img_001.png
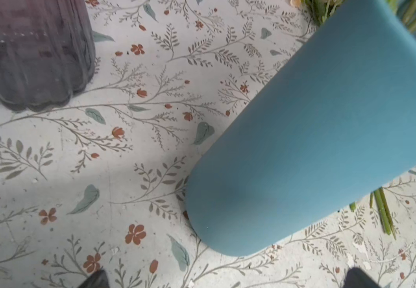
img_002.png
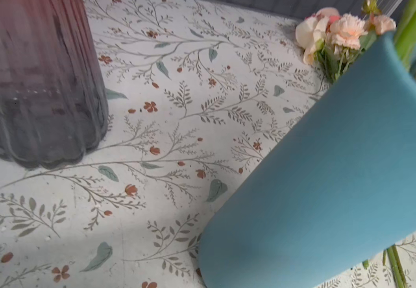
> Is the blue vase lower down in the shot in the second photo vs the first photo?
Yes.
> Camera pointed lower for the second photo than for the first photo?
No.
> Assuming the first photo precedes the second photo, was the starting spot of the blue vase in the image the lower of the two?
No.
